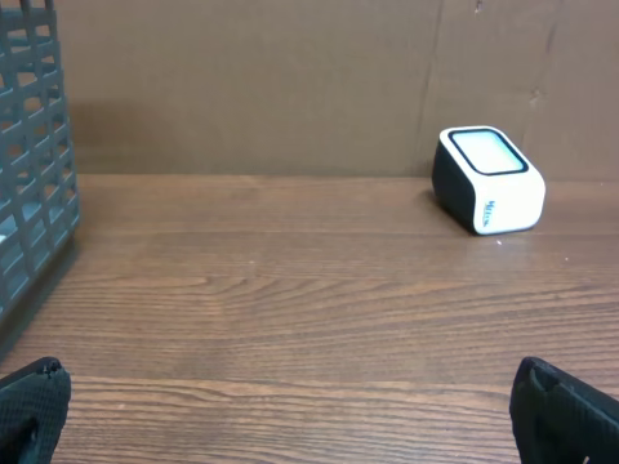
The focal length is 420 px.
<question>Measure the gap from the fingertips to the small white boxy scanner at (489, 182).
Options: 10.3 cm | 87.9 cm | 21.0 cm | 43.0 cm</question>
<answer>43.0 cm</answer>
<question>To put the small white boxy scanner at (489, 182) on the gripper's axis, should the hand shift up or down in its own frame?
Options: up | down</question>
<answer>down</answer>
